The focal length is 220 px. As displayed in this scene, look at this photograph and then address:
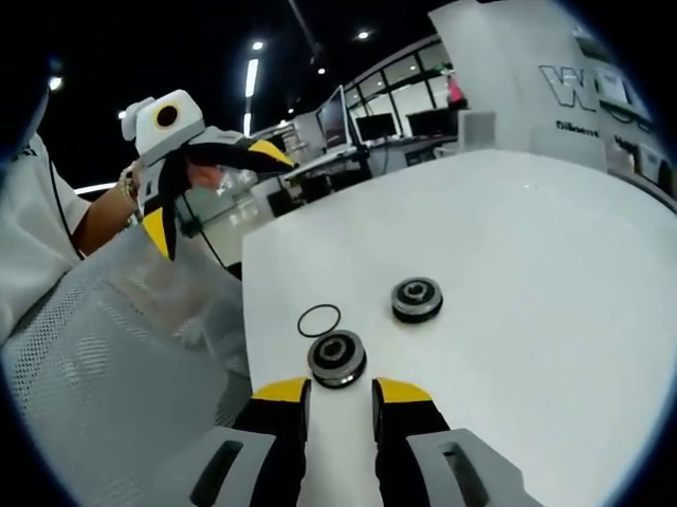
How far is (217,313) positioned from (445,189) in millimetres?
482

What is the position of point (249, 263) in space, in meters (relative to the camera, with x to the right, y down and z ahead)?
(-0.172, -0.010, 0.392)

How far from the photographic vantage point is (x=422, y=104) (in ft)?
8.791

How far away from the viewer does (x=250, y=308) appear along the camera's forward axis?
262 mm

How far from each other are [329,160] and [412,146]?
1588 millimetres

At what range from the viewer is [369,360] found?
0.155 metres

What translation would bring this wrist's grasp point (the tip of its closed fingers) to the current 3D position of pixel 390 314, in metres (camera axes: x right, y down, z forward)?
(0.039, -0.022, 0.063)

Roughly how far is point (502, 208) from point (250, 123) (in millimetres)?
5462

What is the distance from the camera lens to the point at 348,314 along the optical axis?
20.4cm

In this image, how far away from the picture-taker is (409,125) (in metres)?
2.879

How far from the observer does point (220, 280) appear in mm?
316

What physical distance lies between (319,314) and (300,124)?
5581 mm

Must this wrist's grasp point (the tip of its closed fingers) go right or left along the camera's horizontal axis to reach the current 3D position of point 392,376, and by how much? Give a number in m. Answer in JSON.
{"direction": "right", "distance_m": 0.031}

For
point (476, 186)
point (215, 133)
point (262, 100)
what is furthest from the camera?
point (262, 100)

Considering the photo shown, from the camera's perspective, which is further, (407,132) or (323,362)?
(407,132)

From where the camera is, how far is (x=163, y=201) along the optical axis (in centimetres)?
13.6

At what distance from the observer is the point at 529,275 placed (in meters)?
0.161

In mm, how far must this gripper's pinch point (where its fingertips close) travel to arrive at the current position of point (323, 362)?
24

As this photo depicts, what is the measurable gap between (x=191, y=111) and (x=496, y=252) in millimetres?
357

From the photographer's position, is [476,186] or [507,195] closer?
[507,195]

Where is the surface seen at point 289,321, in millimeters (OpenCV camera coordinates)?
(-53, 54, 220)

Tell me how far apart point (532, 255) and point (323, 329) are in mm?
239

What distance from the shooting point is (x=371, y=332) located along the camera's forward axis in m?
0.178

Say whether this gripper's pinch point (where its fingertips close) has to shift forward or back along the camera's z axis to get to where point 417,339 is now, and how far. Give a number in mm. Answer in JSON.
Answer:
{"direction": "forward", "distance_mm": 31}

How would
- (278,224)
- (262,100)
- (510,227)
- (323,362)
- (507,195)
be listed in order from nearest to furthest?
(323,362) < (510,227) < (507,195) < (278,224) < (262,100)

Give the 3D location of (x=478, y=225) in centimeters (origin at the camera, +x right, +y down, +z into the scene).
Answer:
(18.9, -6.0, 26.3)

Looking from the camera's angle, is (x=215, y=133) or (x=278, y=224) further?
(x=278, y=224)
